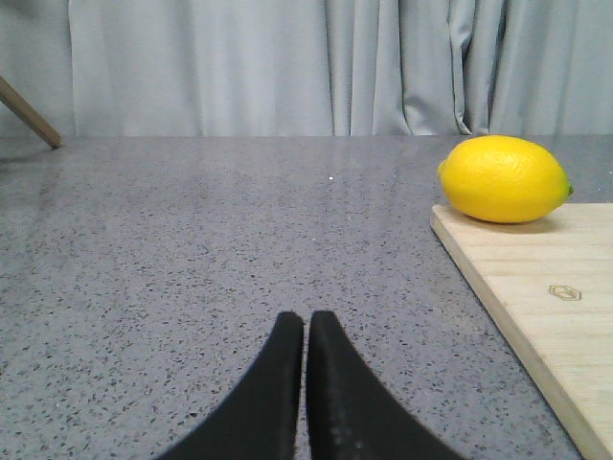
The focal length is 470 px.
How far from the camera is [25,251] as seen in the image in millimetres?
358

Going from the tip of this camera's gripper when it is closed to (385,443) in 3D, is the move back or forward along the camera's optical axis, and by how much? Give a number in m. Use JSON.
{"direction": "back", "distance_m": 0.052}

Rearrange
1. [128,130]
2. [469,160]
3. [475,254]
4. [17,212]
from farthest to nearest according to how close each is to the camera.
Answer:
[128,130]
[17,212]
[469,160]
[475,254]

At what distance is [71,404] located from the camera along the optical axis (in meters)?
0.218

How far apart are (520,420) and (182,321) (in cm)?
18.1

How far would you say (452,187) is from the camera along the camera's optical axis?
0.351 m

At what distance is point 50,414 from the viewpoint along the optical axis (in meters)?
0.213

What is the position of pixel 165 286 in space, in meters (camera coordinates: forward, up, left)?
(0.312, -0.050, 0.093)

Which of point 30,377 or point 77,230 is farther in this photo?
point 77,230

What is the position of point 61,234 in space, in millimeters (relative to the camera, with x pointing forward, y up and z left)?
(387, -19, 199)

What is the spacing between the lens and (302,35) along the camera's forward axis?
65.9cm

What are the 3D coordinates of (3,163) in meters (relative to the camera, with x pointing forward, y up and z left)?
(0.574, 0.057, 0.365)

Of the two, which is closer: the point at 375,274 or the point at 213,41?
the point at 375,274

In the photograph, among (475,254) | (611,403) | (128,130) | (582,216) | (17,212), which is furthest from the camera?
(128,130)

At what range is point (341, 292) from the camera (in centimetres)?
30.5

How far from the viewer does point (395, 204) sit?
450 millimetres

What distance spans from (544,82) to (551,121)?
0.197 feet

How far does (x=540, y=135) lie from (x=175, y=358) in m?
0.654

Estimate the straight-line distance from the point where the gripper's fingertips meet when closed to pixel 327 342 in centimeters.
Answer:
2.3

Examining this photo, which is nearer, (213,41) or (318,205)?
(318,205)

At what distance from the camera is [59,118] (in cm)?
69.0

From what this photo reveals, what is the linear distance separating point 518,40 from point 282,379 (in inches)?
27.54

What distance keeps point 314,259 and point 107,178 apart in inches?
11.48

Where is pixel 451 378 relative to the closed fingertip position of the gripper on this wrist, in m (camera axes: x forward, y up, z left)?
(0.117, -0.049, -0.071)

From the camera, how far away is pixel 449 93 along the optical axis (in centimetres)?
68.2

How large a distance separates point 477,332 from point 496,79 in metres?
0.526

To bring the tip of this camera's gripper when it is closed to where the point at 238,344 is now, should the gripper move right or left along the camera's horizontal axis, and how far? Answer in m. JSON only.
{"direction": "left", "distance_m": 0.037}
